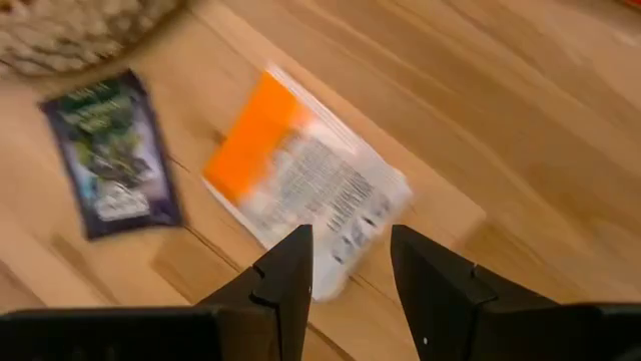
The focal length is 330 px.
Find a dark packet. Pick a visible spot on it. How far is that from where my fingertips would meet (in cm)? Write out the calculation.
Where the fingertips would meet: pixel (359, 236), depth ≈ 10.9 cm
Dark packet: pixel (110, 150), depth ≈ 16.2 cm
Ahead = object depth - fingertip depth = 16.2 - 10.9 = 5.3 cm
Right of the fingertips ≈ -12.0 cm
Down from the fingertips ≈ -3.4 cm
Straight-line distance = √(ahead² + right² + down²) = √(5.3² + (-12.0)² + (-3.4)²) = 13.6 cm
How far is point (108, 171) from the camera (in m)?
0.17
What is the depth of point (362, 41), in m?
0.11
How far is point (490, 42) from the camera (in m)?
0.10
